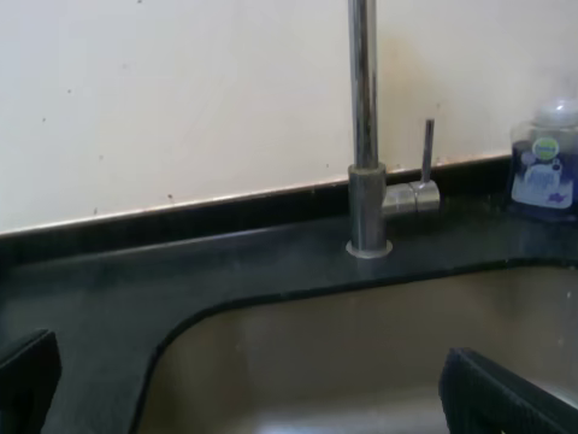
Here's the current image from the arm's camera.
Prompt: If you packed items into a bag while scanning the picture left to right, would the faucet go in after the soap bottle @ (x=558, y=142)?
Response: no

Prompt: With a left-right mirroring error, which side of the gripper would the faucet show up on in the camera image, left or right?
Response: left

